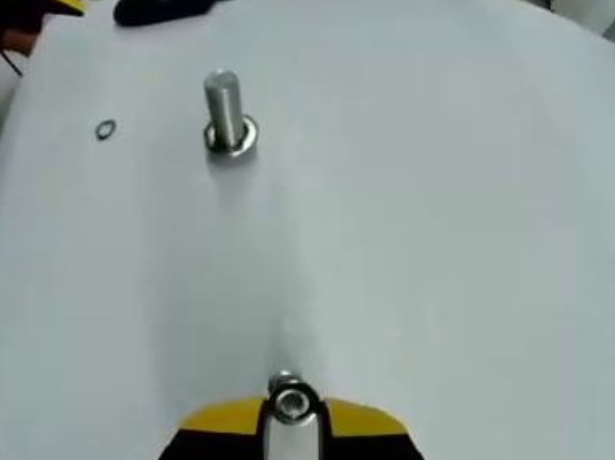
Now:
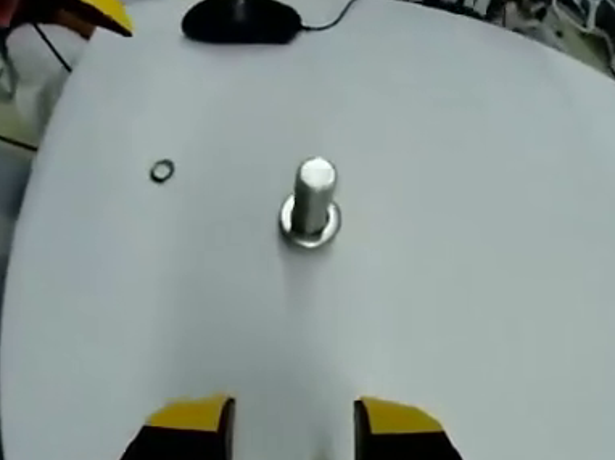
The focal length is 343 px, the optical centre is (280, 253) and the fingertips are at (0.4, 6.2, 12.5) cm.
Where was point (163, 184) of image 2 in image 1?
[107, 139]
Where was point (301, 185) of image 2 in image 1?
[210, 94]
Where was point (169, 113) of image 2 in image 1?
[109, 84]
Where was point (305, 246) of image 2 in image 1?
[229, 156]
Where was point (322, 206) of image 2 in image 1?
[236, 114]
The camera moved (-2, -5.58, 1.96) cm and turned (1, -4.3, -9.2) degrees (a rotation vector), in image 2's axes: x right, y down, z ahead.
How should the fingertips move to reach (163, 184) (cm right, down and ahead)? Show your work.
In image 1: (107, 139)
Lens distortion: too large to triangulate
Estimated depth ≈ 22.4 cm
Right of the camera ≈ -8.1 cm
Down from the camera ≈ -4.8 cm
From the fingertips = (right, down, depth) - fingertips = (-8.1, -4.8, 22.4) - (0.4, 6.2, 12.5) = (-8.5, -11.0, 9.9) cm
Between the fingers? no
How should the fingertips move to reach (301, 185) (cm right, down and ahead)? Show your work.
In image 1: (210, 94)
Lens distortion: too large to triangulate
Estimated depth ≈ 15.4 cm
Right of the camera = (x - centre x) * depth / focal length = (301 - 280) * 15.4 / 343 = 0.9 cm
Down from the camera = (y - centre y) * depth / focal length = (185 - 253) * 15.4 / 343 = -3.1 cm
From the fingertips = (right, down, depth) - fingertips = (0.9, -3.1, 15.4) - (0.4, 6.2, 12.5) = (0.5, -9.3, 2.9) cm
Between the fingers? no
